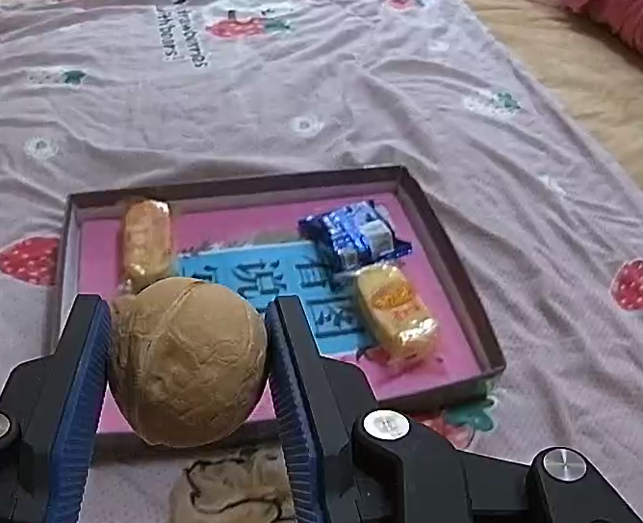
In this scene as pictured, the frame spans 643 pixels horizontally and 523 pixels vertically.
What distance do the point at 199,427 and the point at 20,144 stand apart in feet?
1.753

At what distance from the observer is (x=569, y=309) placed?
47.1cm

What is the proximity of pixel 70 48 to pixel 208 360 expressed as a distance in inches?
28.04

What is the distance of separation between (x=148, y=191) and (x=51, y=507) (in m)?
0.444

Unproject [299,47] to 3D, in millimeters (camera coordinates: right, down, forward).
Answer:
(-23, -273, 731)

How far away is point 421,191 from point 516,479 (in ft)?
1.490

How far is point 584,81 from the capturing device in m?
0.773

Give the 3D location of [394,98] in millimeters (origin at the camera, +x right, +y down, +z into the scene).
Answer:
(86, -179, 652)

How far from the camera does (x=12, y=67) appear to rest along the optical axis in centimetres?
64.2

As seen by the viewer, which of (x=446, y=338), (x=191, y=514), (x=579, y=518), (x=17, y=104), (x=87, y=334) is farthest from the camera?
(x=17, y=104)

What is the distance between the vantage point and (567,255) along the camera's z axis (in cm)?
52.0

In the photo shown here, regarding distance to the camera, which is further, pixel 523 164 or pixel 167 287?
pixel 523 164

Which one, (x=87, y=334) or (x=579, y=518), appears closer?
(x=579, y=518)

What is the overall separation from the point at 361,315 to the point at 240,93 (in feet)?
1.037

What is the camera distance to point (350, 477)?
84 millimetres

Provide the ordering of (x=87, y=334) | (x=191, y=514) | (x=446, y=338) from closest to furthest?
(x=87, y=334) → (x=191, y=514) → (x=446, y=338)

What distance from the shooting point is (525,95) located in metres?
0.702

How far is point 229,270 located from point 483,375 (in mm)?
215

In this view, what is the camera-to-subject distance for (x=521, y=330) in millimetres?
459

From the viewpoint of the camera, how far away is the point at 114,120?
58.2 cm

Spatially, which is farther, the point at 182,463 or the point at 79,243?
the point at 79,243

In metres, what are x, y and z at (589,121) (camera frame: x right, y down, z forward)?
(0.352, -0.160, 0.698)

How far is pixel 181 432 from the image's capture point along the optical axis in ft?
0.362
